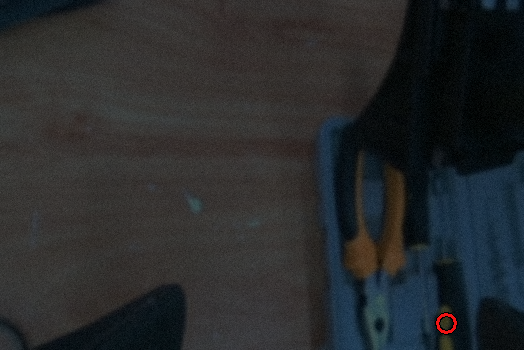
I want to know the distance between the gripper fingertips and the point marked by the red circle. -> Roughly 26 centimeters.
